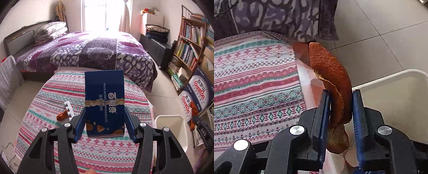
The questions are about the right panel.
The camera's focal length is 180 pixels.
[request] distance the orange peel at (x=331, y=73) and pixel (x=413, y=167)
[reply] approx. 3.0 inches
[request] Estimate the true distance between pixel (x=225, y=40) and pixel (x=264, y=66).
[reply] approx. 7.8 inches
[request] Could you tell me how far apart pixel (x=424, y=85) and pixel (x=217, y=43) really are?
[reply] approx. 21.6 inches
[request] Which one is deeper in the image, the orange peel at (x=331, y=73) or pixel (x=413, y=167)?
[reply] the orange peel at (x=331, y=73)
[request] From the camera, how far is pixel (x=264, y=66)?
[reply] approx. 15.4 inches
